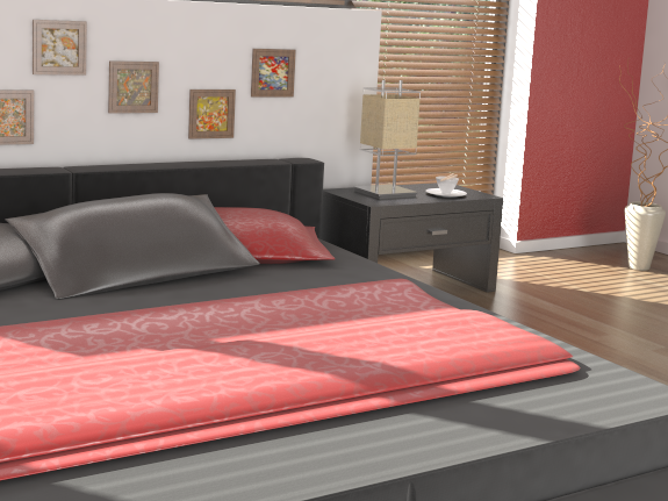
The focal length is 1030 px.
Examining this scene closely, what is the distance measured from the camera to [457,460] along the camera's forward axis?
2.14 meters

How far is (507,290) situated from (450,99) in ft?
3.55

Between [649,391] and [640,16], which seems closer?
[649,391]

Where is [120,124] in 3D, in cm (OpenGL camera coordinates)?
(-83, 49, -397)

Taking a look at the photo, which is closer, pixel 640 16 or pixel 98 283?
pixel 98 283

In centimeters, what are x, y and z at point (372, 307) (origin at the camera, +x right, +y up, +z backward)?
(11, -17, -307)

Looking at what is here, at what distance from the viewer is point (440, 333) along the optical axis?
110 inches

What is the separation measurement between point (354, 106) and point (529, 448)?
8.37 ft

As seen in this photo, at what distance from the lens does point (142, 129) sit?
4019 mm

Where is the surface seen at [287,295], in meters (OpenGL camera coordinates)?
(-0.14, -0.13, -3.08)

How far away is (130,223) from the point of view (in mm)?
3294

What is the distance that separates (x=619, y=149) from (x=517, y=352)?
3.22m

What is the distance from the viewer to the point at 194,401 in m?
2.23

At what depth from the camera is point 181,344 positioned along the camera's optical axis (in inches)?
105

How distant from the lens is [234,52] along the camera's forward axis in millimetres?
4153

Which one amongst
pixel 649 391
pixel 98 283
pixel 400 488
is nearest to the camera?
pixel 400 488

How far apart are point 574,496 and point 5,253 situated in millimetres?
1826

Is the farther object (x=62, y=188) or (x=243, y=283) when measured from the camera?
(x=62, y=188)

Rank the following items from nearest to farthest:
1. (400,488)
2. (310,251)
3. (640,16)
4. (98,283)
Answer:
(400,488), (98,283), (310,251), (640,16)

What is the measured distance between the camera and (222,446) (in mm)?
2140

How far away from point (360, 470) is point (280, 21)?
8.46 ft

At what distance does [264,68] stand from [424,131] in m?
1.14

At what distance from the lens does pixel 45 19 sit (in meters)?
3.72
